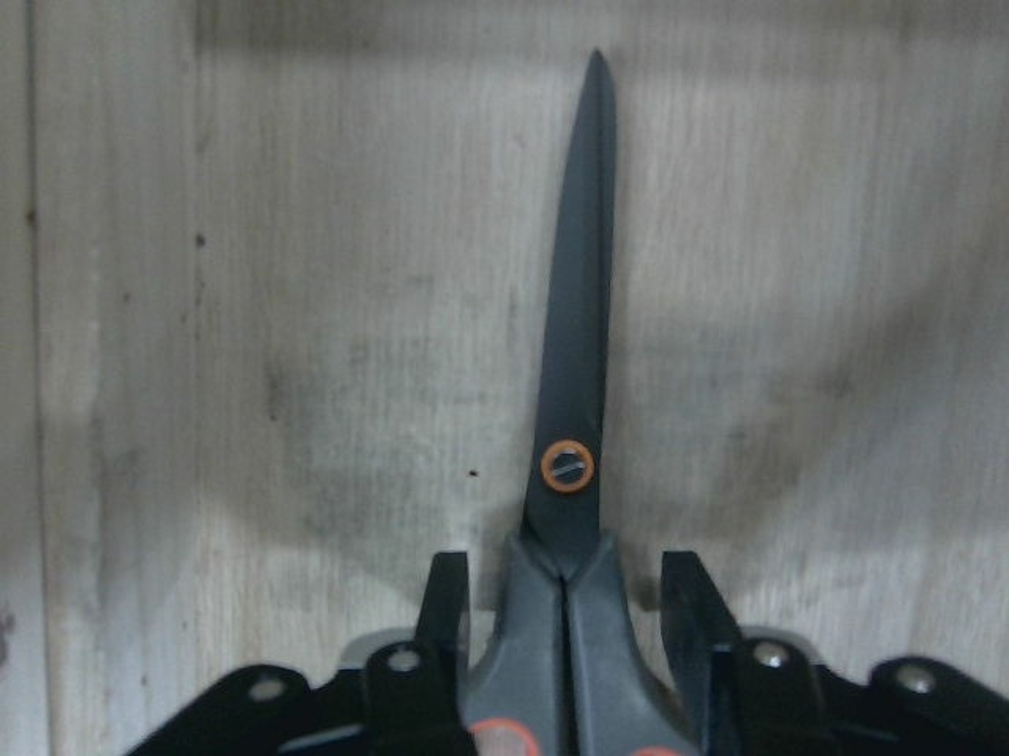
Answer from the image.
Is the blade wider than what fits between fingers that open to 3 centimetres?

No

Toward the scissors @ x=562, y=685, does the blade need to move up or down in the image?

Down

